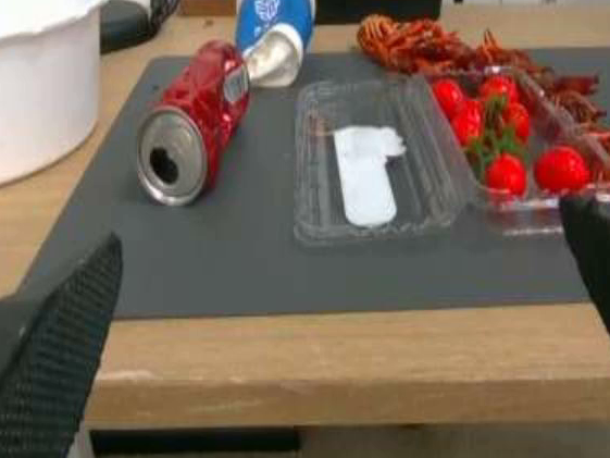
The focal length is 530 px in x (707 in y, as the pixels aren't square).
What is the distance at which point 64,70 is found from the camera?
39.3cm

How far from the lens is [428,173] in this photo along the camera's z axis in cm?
37.1

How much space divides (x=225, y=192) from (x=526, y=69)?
1.018 ft

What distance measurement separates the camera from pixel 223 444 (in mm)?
1205

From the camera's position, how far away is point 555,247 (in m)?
0.333

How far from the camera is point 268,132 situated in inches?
18.25

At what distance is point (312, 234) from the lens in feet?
1.074

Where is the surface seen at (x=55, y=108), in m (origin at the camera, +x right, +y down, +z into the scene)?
(-0.191, -0.070, 0.398)

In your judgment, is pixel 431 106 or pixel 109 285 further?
pixel 431 106

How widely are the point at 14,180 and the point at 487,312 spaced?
341 millimetres

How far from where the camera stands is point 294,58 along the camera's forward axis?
20.78 inches

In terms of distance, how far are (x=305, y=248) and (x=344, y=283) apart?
0.037 m

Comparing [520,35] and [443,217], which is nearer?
[443,217]

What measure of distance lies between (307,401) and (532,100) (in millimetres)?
303

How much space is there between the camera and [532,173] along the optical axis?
373 mm

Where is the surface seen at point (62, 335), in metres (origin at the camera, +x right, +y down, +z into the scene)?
(-0.042, 0.014, 0.092)

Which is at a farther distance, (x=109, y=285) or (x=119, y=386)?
(x=119, y=386)

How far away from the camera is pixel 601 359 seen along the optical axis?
10.31 inches

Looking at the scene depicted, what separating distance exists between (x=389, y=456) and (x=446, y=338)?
998 mm

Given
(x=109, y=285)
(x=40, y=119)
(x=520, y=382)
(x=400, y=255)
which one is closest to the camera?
(x=109, y=285)

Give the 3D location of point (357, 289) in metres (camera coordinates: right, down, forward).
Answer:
(0.029, 0.025, 0.301)

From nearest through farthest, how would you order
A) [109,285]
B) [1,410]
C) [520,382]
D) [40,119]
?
[1,410] → [109,285] → [520,382] → [40,119]

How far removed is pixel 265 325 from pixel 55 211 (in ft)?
0.603
